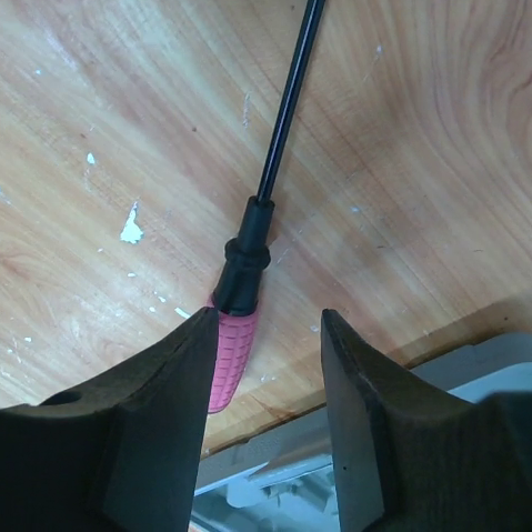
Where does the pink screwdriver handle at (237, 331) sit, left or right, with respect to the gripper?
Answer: left
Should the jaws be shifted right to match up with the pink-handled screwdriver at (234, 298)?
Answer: no
